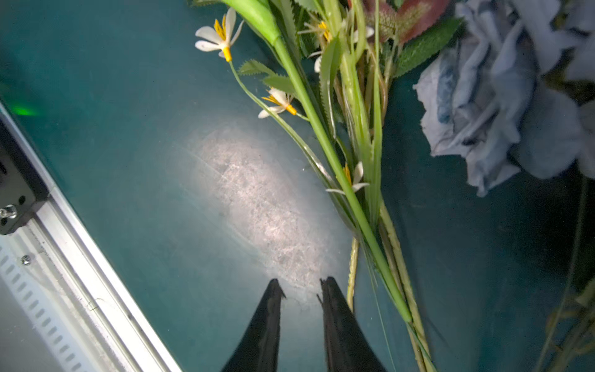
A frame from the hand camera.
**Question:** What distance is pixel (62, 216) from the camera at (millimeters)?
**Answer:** Estimated at 205 mm.

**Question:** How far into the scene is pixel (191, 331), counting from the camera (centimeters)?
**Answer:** Around 19.3 cm.

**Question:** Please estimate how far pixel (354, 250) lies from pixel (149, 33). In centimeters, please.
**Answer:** Roughly 22.4 cm in a straight line.

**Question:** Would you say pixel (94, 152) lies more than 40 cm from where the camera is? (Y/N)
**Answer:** N

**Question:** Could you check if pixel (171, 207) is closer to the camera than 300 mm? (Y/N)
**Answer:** Y

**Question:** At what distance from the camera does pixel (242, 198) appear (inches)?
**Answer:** It's roughly 6.6 in from the lens.

